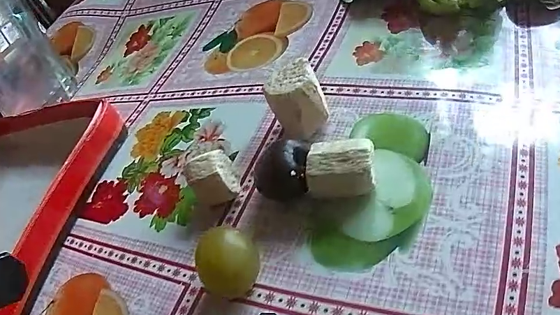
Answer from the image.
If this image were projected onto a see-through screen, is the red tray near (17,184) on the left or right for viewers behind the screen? right
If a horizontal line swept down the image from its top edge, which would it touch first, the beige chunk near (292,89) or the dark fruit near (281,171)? the beige chunk
